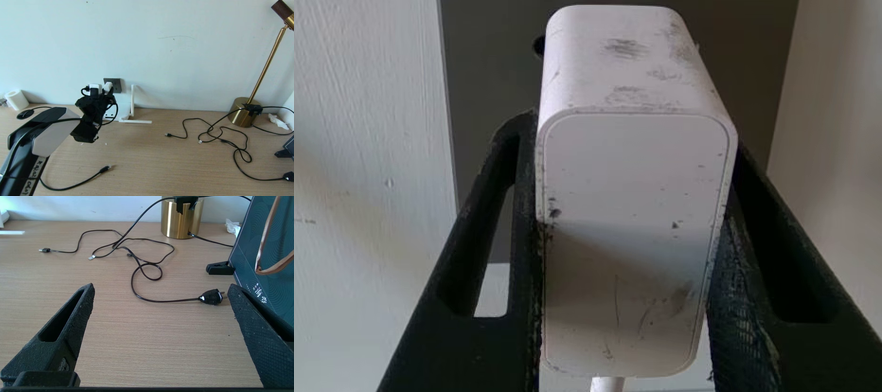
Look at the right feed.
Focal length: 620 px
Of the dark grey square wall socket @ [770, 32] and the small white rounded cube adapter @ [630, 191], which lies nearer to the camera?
small white rounded cube adapter

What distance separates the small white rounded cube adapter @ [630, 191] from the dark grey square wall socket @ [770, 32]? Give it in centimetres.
7.7

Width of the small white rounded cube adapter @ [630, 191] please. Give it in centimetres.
3.0

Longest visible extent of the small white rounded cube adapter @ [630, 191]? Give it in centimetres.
7.4

